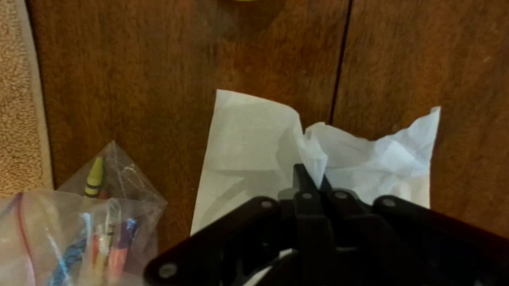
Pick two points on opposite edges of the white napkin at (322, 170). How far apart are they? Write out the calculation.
Actual size ≈ 14.6 cm
Edge pixels: (204, 161), (429, 179)
Size in the image = √((429 − 204)² + (179 − 161)²) = 226 px
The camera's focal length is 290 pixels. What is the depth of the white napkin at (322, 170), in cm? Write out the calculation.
Distance = focal length × actual size / size in the image = 290 × 14.6 / 226 = 18.7 cm
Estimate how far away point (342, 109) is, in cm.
18.0
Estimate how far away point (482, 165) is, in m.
0.192
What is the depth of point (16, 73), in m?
0.165
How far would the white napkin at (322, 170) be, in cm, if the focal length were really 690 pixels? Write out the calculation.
Distance = focal length × actual size / size in the image = 690 × 14.6 / 226 = 44.6 cm
